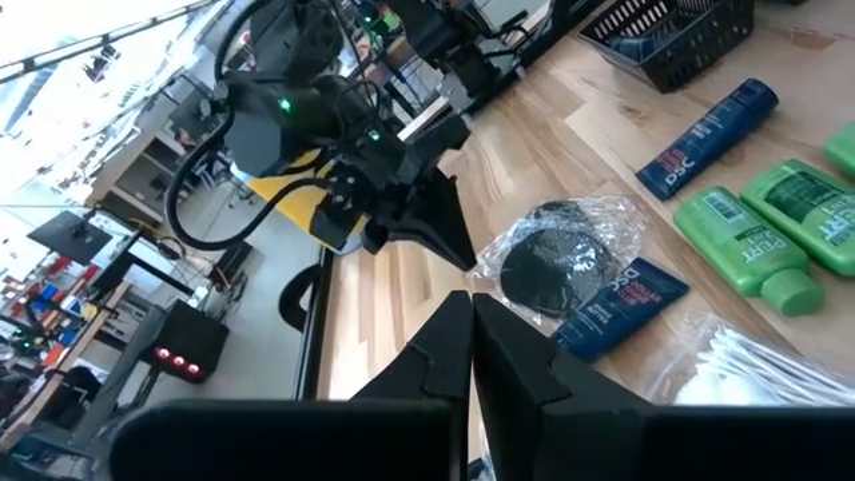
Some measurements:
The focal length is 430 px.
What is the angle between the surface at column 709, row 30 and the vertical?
12°
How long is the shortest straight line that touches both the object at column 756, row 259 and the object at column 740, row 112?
4.5 centimetres
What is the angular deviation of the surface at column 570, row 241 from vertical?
77°
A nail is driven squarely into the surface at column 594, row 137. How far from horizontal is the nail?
90°
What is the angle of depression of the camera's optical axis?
29°
